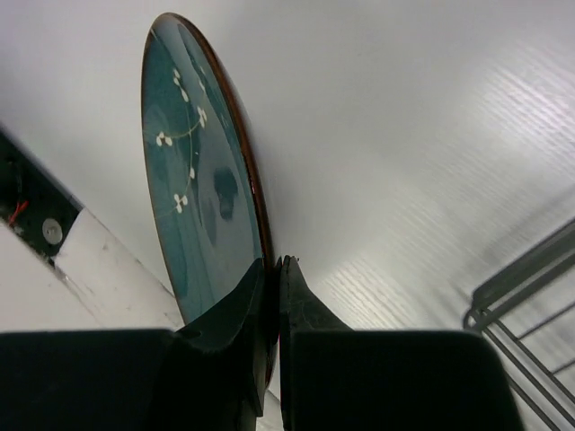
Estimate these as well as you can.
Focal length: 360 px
* **farther of the spot at pixel x=260, y=149 and the spot at pixel x=560, y=283:** spot at pixel x=260, y=149
* **true distance the spot at pixel x=548, y=277 to the spot at pixel x=347, y=21 (cm):** 23
* **camera range to the spot at pixel x=548, y=277 (cm):** 23
* **point-to-point distance the spot at pixel x=260, y=149–the spot at pixel x=560, y=283 (cm):** 23
* **the spot at pixel x=287, y=53 z-depth (cm):** 28
* **the spot at pixel x=206, y=16 distance from lens (cm):** 29
